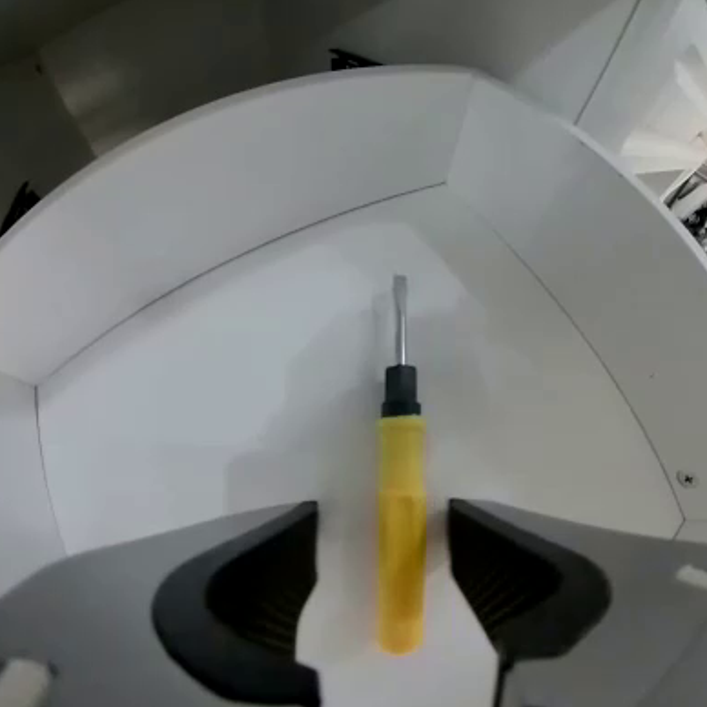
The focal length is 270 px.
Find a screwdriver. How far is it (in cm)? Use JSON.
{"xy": [399, 509], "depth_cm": 10.5}
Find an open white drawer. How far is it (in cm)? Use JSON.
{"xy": [177, 330], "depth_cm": 12.1}
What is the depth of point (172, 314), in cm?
12.3
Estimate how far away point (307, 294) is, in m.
0.134
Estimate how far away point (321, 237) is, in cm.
14.7
